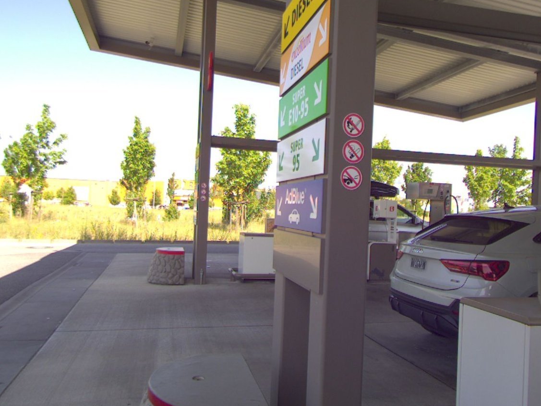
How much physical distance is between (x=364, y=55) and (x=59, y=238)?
17482 mm

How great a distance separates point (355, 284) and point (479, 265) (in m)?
4.80

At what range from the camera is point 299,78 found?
7.86 feet

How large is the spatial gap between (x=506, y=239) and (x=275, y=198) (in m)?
2.69

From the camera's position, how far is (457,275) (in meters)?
4.28

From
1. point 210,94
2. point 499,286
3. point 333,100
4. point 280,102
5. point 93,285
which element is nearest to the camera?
point 333,100

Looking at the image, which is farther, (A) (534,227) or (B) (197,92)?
(B) (197,92)

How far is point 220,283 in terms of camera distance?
8389mm

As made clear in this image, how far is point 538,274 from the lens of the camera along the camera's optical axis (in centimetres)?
279

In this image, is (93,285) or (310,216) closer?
(310,216)

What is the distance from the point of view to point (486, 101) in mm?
15103

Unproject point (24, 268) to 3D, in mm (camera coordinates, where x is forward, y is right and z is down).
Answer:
(9246, -4881, 1255)

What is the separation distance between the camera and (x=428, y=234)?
4850 millimetres

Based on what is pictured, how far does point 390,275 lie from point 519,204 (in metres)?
1.44

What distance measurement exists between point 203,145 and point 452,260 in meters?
5.54

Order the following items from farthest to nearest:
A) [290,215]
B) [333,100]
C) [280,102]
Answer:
1. [280,102]
2. [290,215]
3. [333,100]

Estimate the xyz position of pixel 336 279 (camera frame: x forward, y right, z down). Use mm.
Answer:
(9453, 1317, 1462)

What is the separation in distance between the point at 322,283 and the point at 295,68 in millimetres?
6789

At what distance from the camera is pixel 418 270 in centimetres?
479

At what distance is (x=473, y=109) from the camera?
1581 centimetres

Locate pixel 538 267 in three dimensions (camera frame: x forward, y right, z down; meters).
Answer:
(2.74, 1.53, 0.36)

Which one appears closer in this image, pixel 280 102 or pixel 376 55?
pixel 376 55

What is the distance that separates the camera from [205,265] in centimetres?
1071
